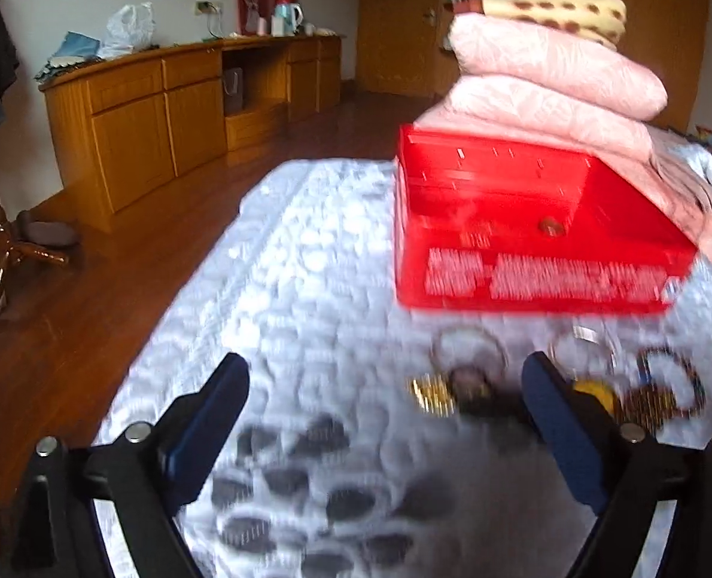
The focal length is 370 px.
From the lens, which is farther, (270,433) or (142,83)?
(142,83)

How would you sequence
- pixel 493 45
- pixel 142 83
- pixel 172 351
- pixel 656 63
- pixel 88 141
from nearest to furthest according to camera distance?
pixel 172 351 < pixel 493 45 < pixel 88 141 < pixel 142 83 < pixel 656 63

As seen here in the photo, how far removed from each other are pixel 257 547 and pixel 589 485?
133mm

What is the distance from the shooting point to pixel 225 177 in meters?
1.716

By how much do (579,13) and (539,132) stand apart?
1.323 feet

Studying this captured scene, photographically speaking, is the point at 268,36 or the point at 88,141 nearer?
the point at 88,141

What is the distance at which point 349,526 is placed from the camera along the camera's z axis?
0.137 m

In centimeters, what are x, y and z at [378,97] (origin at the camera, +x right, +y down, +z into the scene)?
(21.0, -201.7, 350.2)

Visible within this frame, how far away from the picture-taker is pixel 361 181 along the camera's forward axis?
1.373ft

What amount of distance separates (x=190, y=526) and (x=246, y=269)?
0.643ft

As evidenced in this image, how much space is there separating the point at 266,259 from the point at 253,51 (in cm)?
225.3

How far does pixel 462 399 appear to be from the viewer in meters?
0.177

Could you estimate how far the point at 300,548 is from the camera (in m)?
0.127

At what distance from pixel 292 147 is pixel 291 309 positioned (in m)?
2.031

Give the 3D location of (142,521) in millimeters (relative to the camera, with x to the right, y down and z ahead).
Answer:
(-38, 41, 47)

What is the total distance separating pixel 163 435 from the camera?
72mm

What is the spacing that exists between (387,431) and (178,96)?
1687 millimetres

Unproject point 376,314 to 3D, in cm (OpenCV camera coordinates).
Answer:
(1.3, 1.7, 24.7)

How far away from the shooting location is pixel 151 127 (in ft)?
4.195

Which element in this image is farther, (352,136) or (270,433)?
(352,136)

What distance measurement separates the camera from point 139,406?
177 mm

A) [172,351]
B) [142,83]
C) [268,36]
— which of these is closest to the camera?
[172,351]

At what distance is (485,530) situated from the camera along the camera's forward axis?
132 mm
